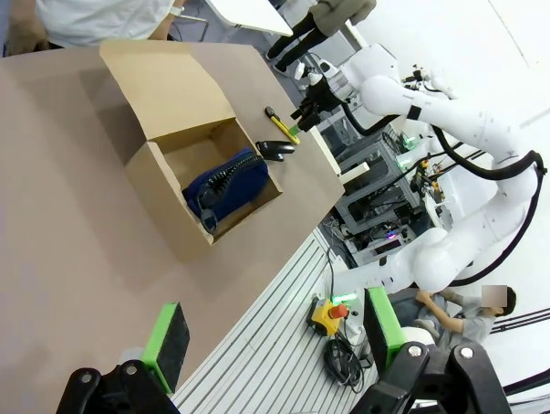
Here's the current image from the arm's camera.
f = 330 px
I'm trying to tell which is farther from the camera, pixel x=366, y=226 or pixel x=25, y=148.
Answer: Pixel x=366, y=226 sits farther back.
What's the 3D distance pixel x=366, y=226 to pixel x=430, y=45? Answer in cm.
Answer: It comes to 238cm.
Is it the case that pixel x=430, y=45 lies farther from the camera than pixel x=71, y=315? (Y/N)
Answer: Y
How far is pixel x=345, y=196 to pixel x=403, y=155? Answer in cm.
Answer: It comes to 60cm.
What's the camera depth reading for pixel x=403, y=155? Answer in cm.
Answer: Around 245cm.
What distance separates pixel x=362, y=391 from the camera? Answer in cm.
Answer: It's roughly 92cm from the lens.
